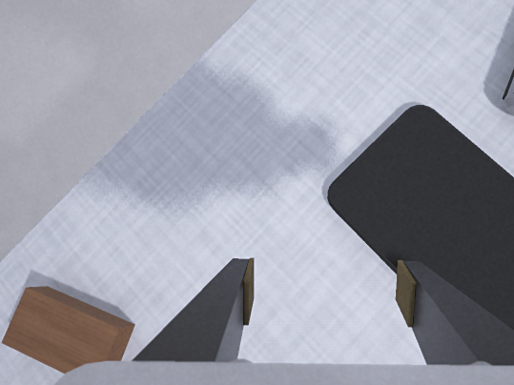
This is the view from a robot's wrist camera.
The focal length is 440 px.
* **tool tip to the block along axis:** 8.8cm
* **tool tip to the phone along axis:** 7.9cm
* **tool tip to the spot at pixel [466, 153] along axis:** 9.6cm
